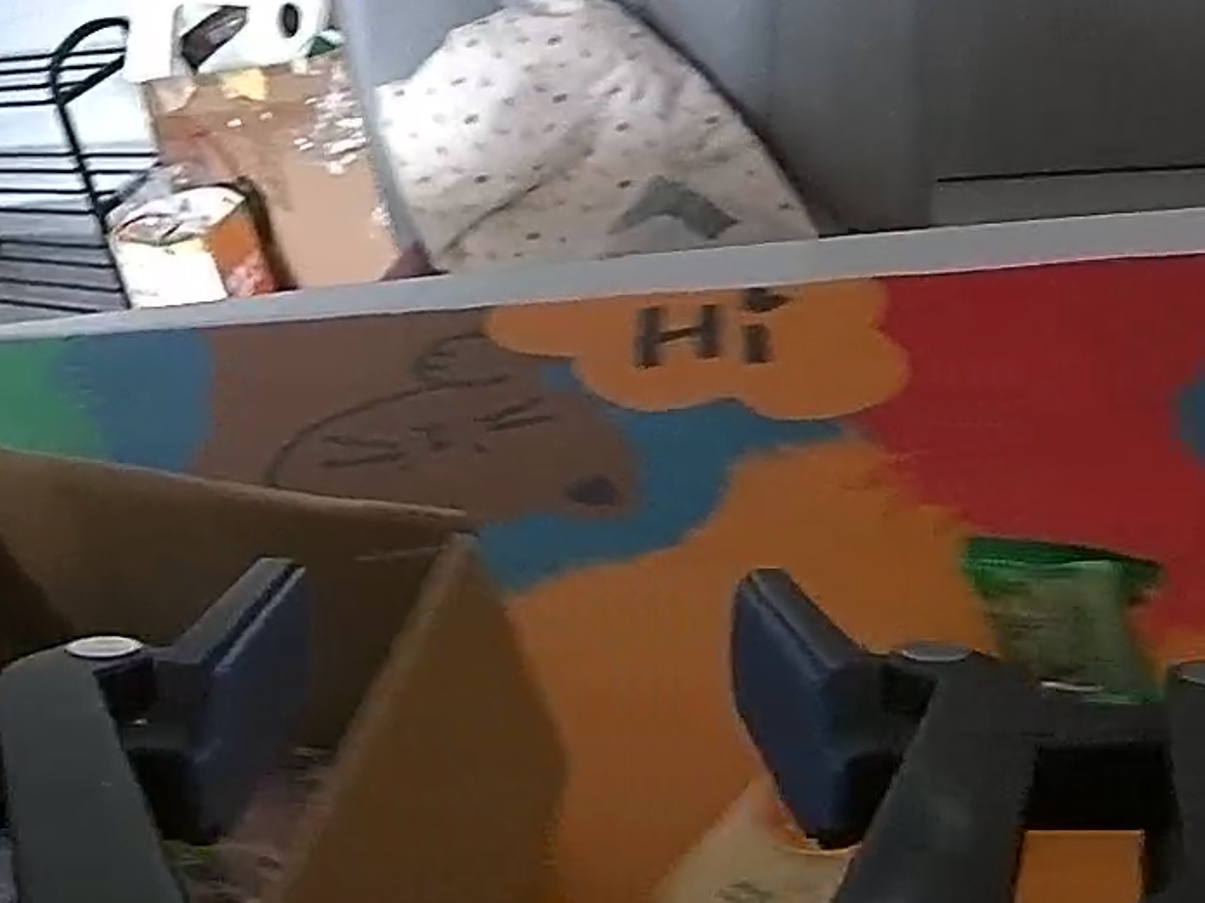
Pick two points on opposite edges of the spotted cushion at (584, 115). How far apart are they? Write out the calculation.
Real size ≈ 27.2 cm
Opposite edges: (378, 135), (731, 101)
Size in the image = √((731 - 378)² + (135 - 101)²) = 355 px
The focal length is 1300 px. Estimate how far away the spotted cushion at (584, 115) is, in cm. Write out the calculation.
Distance from the camera = focal length × real size / size in the image = 1300 × 27.2 / 355 = 99.6 cm
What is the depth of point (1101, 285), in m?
0.448
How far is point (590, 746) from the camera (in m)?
0.322
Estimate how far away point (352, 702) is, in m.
0.287
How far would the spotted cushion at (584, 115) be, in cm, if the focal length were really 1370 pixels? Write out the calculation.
Distance from the camera = focal length × real size / size in the image = 1370 × 27.2 / 355 = 105.0 cm
